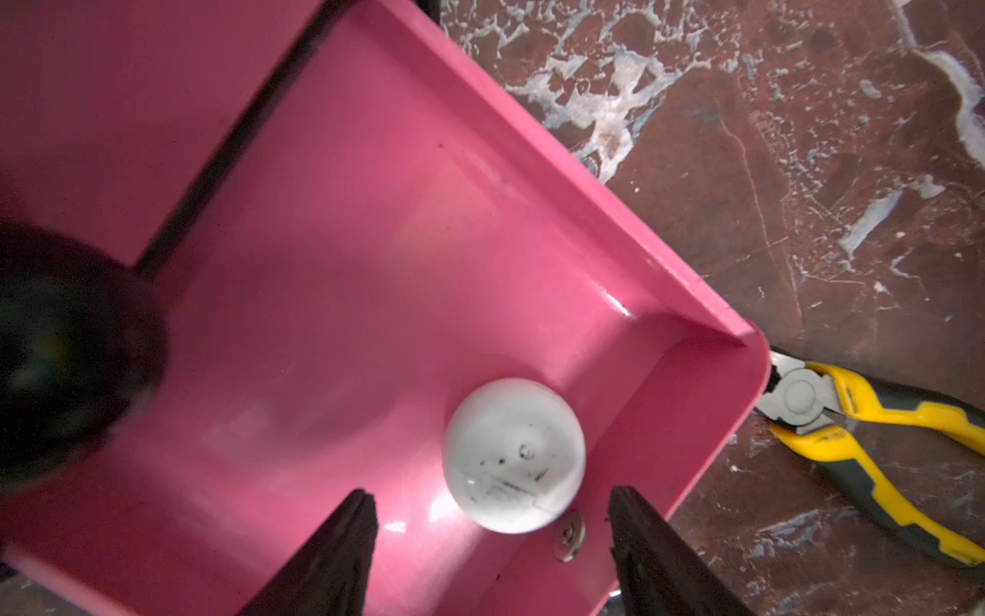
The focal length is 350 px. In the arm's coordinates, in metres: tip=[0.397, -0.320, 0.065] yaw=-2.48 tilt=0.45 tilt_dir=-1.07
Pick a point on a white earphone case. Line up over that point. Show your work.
White earphone case: pixel (514, 456)
Going straight down, the gripper lands at: (488, 472)
Error right in the image ≈ 0.008 m
Error up in the image ≈ 0.005 m
Image right, in the arm's axes = (cos(yaw), sin(yaw)) = (cos(-2.48), sin(-2.48)) = (-0.789, -0.614)
Image up, in the arm's axes = (-sin(yaw), cos(yaw)) = (0.614, -0.789)
Move = error right × image right + error up × image up = 0.008 × (-0.789, -0.614) + 0.005 × (0.614, -0.789) = (-0.003, -0.009) m
Target = tip + move = (0.397, -0.320) + (-0.003, -0.009) = (0.394, -0.329) m
Distance to move = √((-0.003)² + (-0.009)²) = 0.009 m
Lined up before moving (within 0.02 m)? 0.009 < 0.02, so yes
